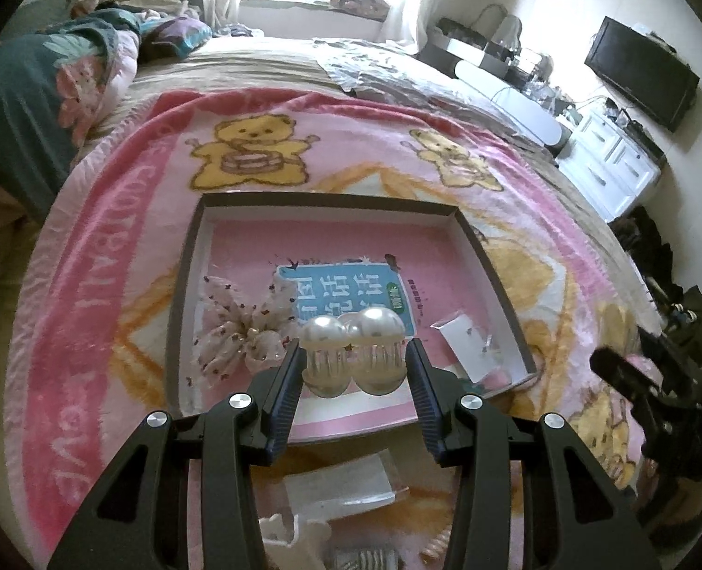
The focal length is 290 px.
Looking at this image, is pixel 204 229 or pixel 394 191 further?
pixel 394 191

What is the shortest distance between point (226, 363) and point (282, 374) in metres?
0.11

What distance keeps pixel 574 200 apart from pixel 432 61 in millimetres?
2161

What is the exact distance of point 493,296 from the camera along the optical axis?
0.935 feet

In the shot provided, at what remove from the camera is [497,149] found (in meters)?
0.63

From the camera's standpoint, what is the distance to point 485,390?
0.791 ft

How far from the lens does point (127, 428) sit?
0.15 metres

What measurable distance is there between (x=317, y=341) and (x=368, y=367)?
2.1 cm

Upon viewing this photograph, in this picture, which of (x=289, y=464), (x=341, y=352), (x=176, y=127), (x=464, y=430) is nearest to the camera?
(x=464, y=430)

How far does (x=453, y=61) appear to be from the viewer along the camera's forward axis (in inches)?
69.15

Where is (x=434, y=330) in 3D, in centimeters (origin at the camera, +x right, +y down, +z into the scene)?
(8.0, 4.4, 26.6)

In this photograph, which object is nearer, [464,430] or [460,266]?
[464,430]

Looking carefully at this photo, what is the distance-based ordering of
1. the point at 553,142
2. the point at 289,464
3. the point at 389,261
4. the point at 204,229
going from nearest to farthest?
the point at 289,464 → the point at 204,229 → the point at 389,261 → the point at 553,142

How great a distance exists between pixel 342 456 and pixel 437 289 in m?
0.19

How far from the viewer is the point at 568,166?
119.9 cm

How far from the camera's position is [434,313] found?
0.28 meters

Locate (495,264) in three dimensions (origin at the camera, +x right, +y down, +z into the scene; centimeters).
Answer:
(19.5, -2.7, 35.4)

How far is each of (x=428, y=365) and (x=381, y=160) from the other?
403 mm

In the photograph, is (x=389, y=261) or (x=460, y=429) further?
(x=389, y=261)

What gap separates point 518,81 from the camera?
1506 mm

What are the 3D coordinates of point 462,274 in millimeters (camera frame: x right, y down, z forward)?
(131, -12, 320)

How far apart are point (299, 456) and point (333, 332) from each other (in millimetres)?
133

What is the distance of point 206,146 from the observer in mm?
355
